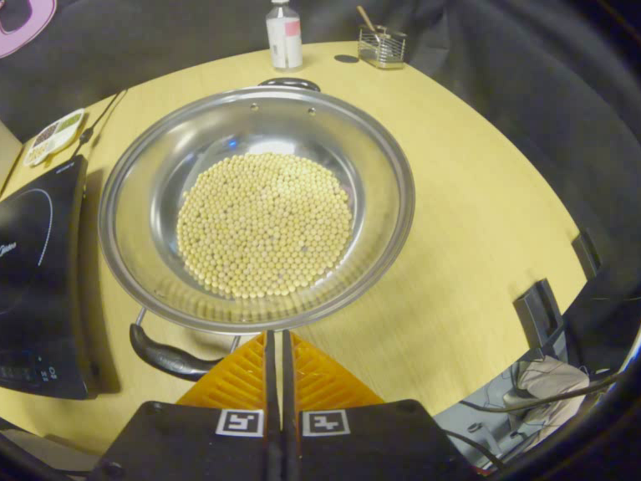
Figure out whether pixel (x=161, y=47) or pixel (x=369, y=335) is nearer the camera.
pixel (x=369, y=335)
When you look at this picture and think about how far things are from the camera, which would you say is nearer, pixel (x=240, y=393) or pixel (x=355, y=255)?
pixel (x=240, y=393)
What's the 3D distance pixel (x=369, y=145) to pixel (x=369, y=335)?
191 mm
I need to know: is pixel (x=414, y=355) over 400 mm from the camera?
no
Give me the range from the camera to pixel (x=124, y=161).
193 mm
